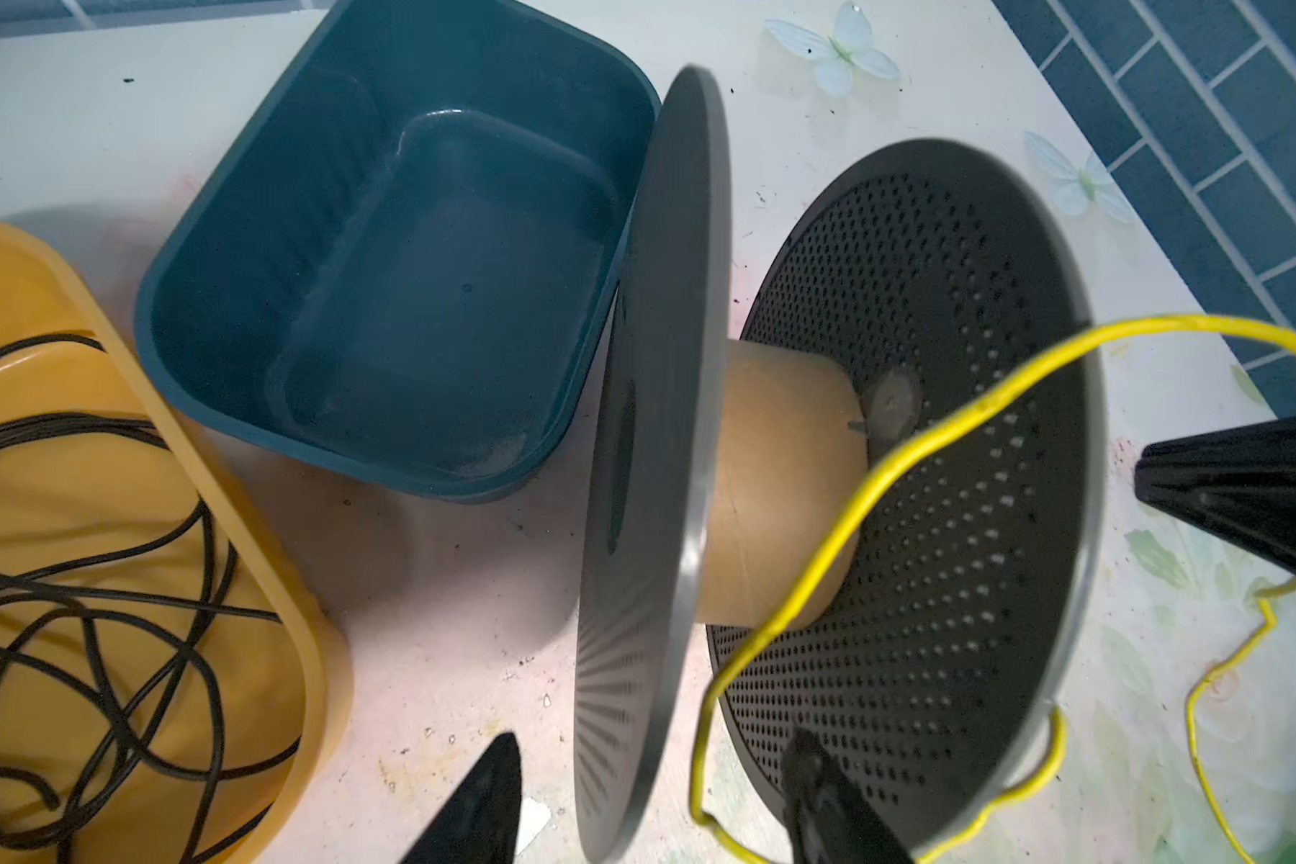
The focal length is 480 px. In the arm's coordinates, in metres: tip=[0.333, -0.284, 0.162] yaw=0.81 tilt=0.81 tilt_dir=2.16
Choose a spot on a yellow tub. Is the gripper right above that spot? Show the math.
Yellow tub: pixel (88, 507)
Where the gripper would land: (644, 753)
Gap right in the image ≈ -0.215 m
Gap up in the image ≈ 0.075 m
Image right, in the arm's axes = (cos(yaw), sin(yaw)) = (cos(0.81), sin(0.81)) = (0.689, 0.724)
Image up, in the arm's axes = (-sin(yaw), cos(yaw)) = (-0.724, 0.689)
Move = gap right × image right + gap up × image up = -0.215 × (0.689, 0.724) + 0.075 × (-0.724, 0.689) = (-0.202, -0.104) m
Goal = tip + move = (0.333, -0.284) + (-0.202, -0.104) = (0.131, -0.388) m
Length of the move = √((-0.202)² + (-0.104)²) = 0.227 m
Lined up (within 0.02 m)? 0.227 ≥ 0.02, so no
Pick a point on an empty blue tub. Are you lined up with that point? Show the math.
Empty blue tub: pixel (394, 299)
Where the gripper would land: (644, 753)
Gap right in the image ≈ -0.106 m
Gap up in the image ≈ 0.187 m
Image right, in the arm's axes = (cos(yaw), sin(yaw)) = (cos(0.81), sin(0.81)) = (0.689, 0.724)
Image up, in the arm's axes = (-sin(yaw), cos(yaw)) = (-0.724, 0.689)
Move = gap right × image right + gap up × image up = -0.106 × (0.689, 0.724) + 0.187 × (-0.724, 0.689) = (-0.208, 0.052) m
Goal = tip + move = (0.333, -0.284) + (-0.208, 0.052) = (0.125, -0.232) m
Length of the move = √((-0.208)² + 0.052²) = 0.214 m
Lined up (within 0.02 m)? 0.214 ≥ 0.02, so no
